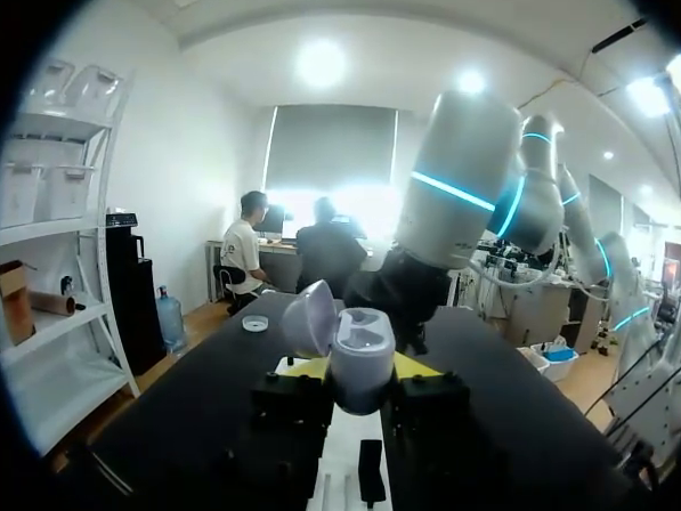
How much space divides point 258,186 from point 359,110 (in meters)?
1.614

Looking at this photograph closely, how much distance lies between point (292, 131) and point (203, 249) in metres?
1.794

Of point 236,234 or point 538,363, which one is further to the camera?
point 236,234

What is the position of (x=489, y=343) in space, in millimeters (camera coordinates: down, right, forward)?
(206, 346, 454)

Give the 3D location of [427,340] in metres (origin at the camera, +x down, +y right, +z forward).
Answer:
(0.190, 0.192, 0.488)

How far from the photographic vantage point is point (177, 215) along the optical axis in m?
1.803

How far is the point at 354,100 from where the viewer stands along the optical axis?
2.522m

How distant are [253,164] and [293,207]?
841mm

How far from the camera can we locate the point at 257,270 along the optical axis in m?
1.758

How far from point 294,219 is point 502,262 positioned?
233.9 cm

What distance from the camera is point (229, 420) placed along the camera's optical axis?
224mm

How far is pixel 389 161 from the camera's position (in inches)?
104.74

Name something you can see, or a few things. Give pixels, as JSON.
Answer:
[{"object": "earbud case", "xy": [361, 362]}]

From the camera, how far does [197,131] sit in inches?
72.32

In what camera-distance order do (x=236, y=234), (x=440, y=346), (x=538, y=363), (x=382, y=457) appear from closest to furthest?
(x=382, y=457) → (x=440, y=346) → (x=538, y=363) → (x=236, y=234)

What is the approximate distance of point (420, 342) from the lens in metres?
0.269

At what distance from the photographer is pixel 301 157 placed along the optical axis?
9.150 feet

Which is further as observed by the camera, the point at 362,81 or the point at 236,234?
the point at 362,81
